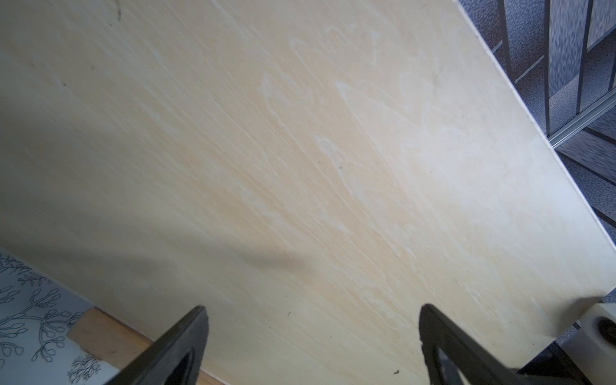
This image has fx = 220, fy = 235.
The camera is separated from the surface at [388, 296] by 18.3 centimeters.
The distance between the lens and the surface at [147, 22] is 11.2 centimeters.
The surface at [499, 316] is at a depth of 20.2 centimeters.
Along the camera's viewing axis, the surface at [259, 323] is 18.1 centimeters out.
